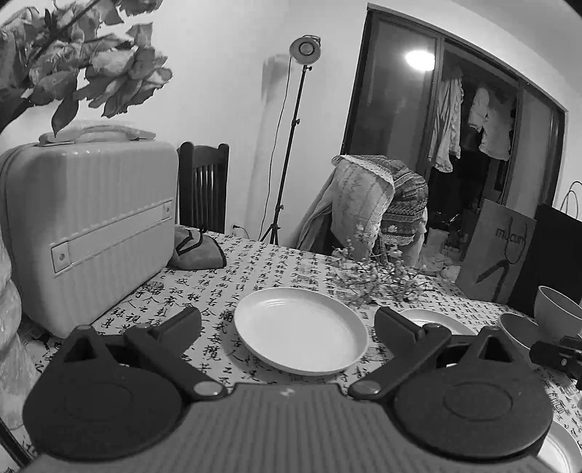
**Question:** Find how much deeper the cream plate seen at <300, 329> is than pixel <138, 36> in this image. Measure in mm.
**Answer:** Estimated 278 mm.

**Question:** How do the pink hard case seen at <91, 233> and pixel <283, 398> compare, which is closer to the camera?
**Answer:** Pixel <283, 398> is closer to the camera.

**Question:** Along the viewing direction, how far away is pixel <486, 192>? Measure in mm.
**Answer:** That's 2925 mm.

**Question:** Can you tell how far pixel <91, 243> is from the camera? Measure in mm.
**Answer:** I'd say 271 mm.

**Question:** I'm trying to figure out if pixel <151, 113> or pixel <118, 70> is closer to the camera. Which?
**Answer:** Pixel <118, 70>.

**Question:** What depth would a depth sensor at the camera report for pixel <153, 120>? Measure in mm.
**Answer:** Somewhere near 589 mm.

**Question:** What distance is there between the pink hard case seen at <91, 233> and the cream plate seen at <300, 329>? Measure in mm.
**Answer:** Around 333 mm.

